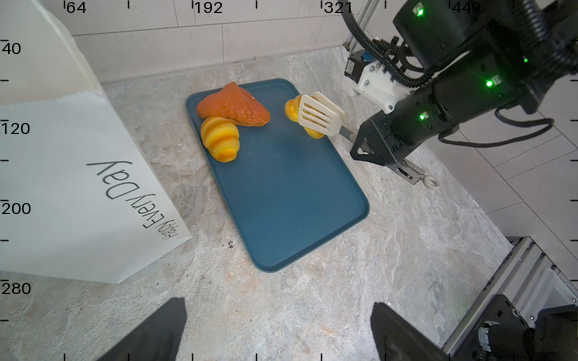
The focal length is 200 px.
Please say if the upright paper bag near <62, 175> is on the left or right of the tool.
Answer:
Left
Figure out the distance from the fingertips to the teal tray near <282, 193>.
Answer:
0.307 meters
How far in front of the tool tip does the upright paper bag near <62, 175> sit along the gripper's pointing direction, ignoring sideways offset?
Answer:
0.046 meters
